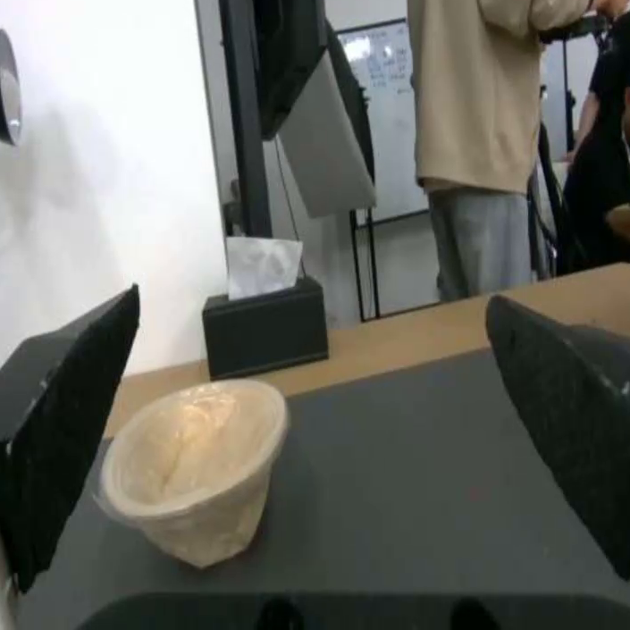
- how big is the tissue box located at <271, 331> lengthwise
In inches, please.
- approximately 7.7 inches
